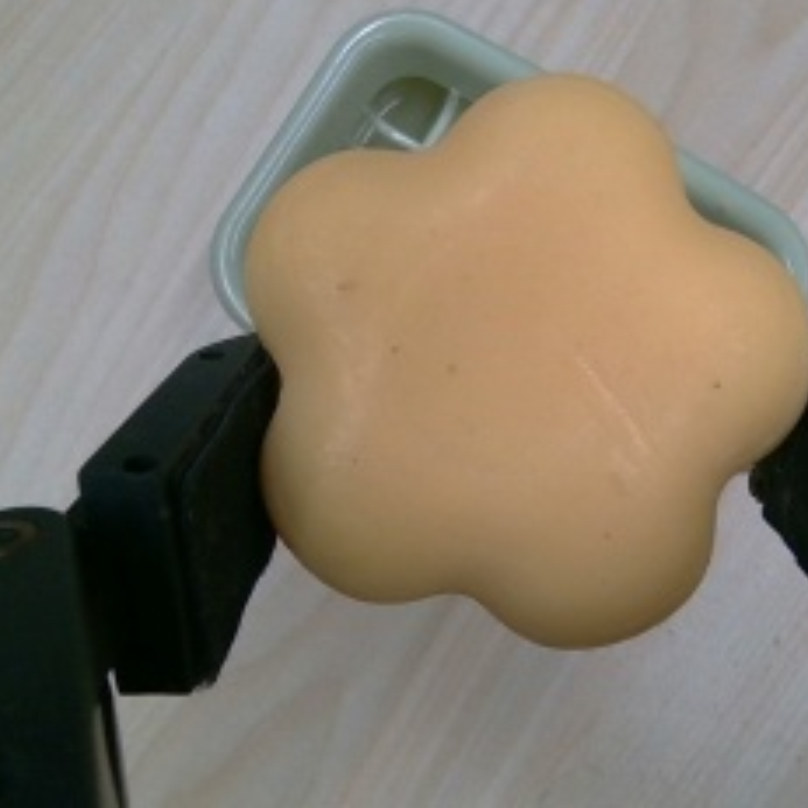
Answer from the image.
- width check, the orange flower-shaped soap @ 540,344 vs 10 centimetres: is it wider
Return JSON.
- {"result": false}
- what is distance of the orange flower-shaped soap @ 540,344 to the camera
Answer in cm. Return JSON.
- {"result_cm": 7.8}
